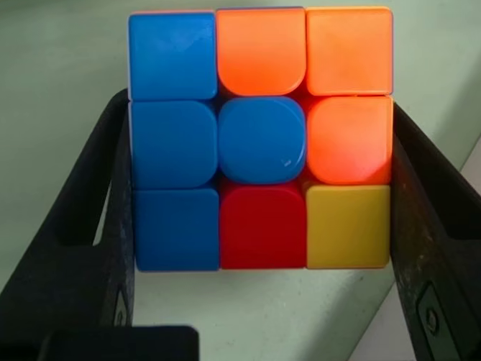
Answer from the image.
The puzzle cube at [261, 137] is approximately 6.4 centimeters in width.
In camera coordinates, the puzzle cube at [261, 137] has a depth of 11.3 centimeters.
